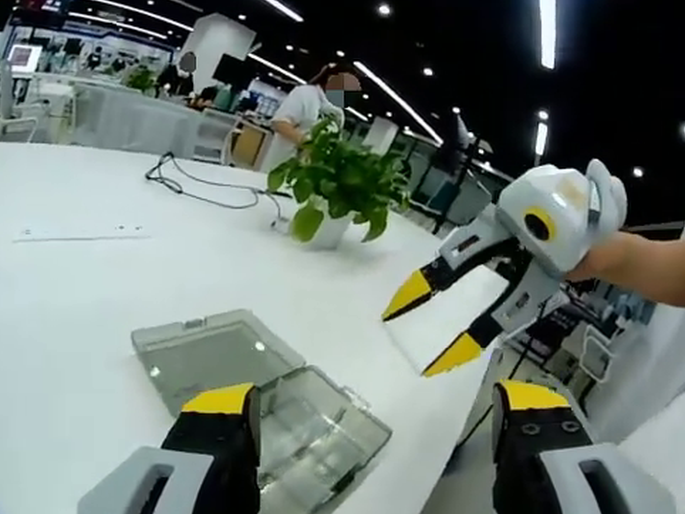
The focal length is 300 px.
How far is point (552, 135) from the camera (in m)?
3.813
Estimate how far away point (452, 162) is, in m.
2.300
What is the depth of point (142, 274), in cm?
33.5
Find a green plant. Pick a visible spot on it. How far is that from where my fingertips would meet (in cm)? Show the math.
Where the fingertips would meet: at (381, 396), depth ≈ 11.6 cm
Green plant: at (358, 182), depth ≈ 66.4 cm
Forward = object depth − fingertip depth = 66.4 − 11.6 = 54.8 cm
Right of the fingertips ≈ -3.6 cm
Down from the fingertips ≈ -22.5 cm
Distance = √(forward² + right² + down²) = √(54.8² + (-3.6)² + (-22.5)²) = 59.3 cm
